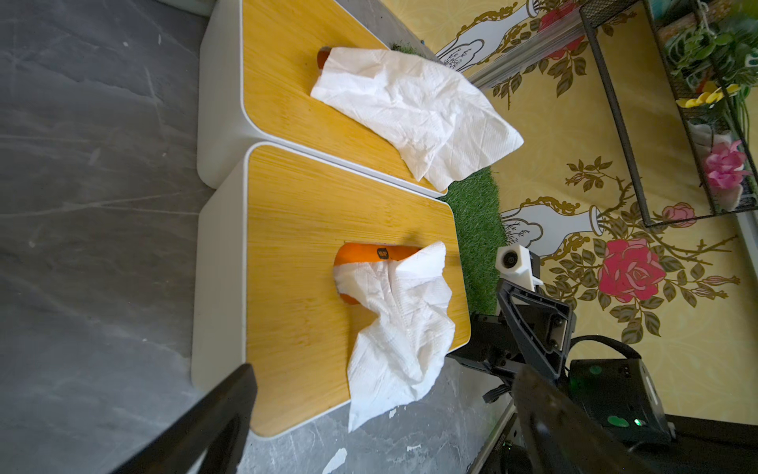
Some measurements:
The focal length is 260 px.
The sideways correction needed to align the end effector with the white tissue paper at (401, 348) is 0.012m right.
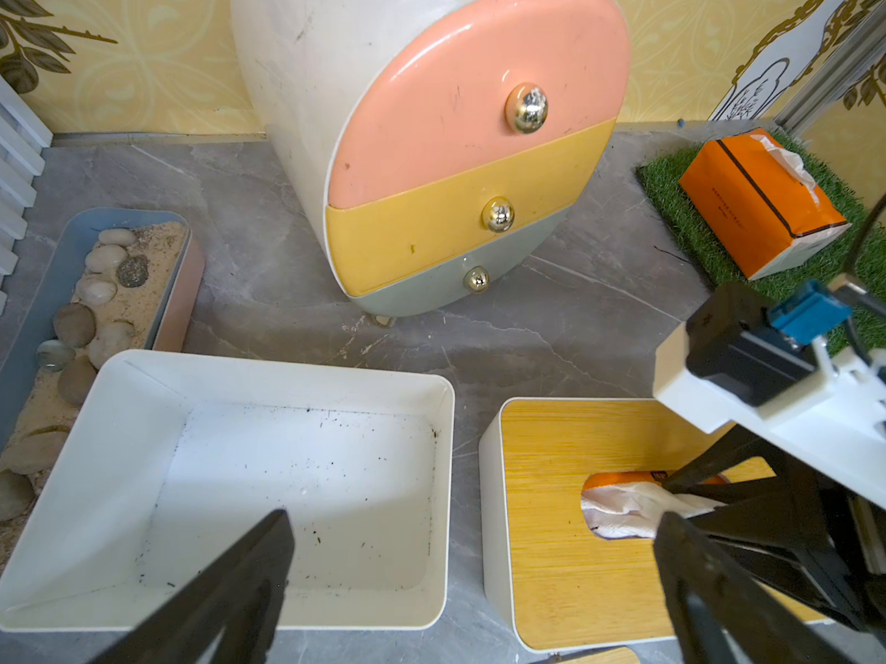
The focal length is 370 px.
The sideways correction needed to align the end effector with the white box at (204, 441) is 0.207m left.
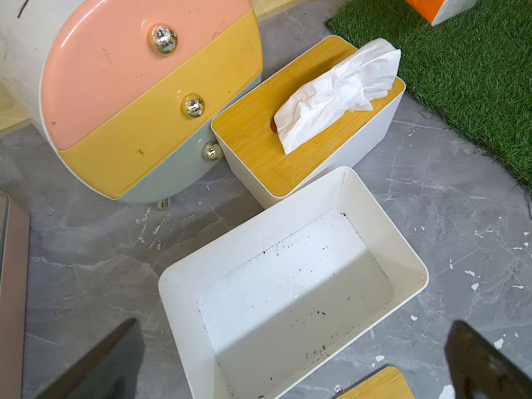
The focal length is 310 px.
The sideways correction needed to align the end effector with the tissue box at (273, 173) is 0.017m left.
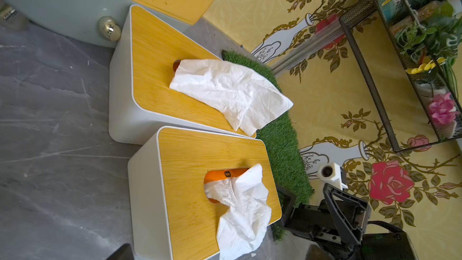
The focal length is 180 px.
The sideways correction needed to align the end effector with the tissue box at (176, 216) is 0.037m left.
